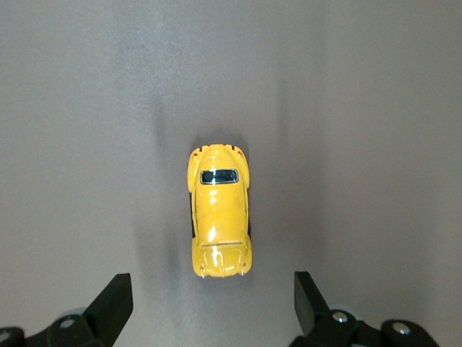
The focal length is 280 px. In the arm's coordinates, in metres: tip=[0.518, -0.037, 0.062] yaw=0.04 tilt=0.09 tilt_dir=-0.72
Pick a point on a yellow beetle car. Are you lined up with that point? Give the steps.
Yellow beetle car: at (219, 211)
Going straight down, the gripper lands at: (213, 245)
Gap right in the picture ≈ 0.004 m
Gap up in the picture ≈ 0.025 m
Picture right, in the arm's axes = (cos(yaw), sin(yaw)) = (cos(0.04), sin(0.04)) = (0.999, 0.040)
Picture up, in the arm's axes = (-sin(yaw), cos(yaw)) = (-0.040, 0.999)
Move = gap right * picture right + gap up * picture up = 0.004 * (0.999, 0.040) + 0.025 * (-0.040, 0.999) = (0.003, 0.025) m
Target = tip + move = (0.518, -0.037) + (0.003, 0.025) = (0.521, -0.012) m
Length of the move = sqrt(0.003^2 + 0.025^2) = 0.025 m
Lined up (within 0.02 m)? 0.025 >= 0.02, so no
